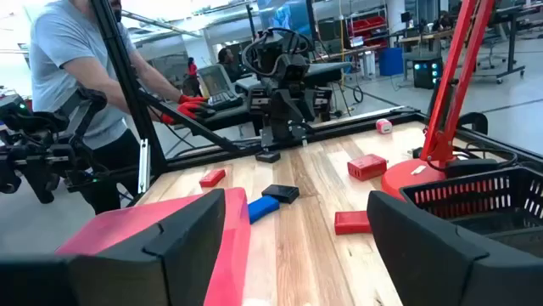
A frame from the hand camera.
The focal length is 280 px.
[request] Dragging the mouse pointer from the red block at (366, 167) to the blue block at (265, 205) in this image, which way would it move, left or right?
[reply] left
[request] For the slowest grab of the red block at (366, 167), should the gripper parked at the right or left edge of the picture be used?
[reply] left
